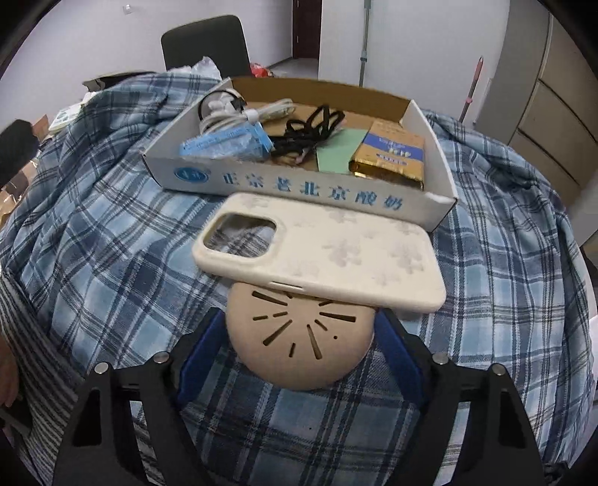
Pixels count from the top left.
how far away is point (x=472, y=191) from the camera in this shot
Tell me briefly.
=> It's 0.190 m away.
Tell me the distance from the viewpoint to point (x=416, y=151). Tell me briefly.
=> Point (x=416, y=151) sits about 0.163 m away.
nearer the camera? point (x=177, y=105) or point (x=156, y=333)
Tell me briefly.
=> The closer one is point (x=156, y=333).
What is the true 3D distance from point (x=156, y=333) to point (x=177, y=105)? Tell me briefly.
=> It comes to 0.276 m.
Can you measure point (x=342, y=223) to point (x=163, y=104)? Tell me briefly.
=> Just about 0.285 m.
